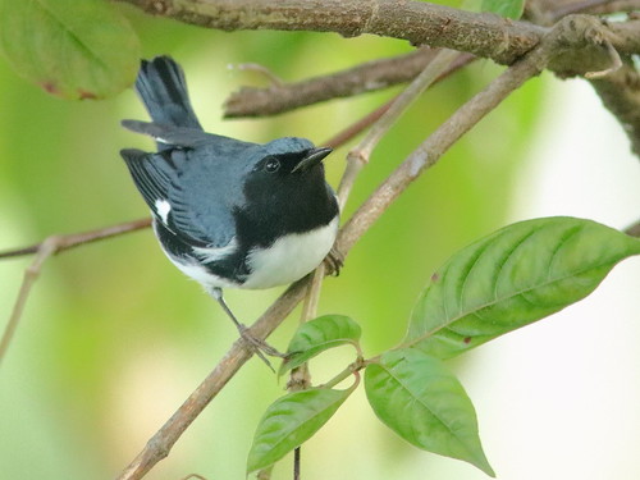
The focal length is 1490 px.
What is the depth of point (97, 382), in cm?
53.7
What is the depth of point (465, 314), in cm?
41.3
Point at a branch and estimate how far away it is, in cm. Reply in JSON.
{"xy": [334, 83], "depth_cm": 58.8}
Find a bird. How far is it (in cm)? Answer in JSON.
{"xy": [228, 196], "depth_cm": 59.3}
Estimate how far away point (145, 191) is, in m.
0.599
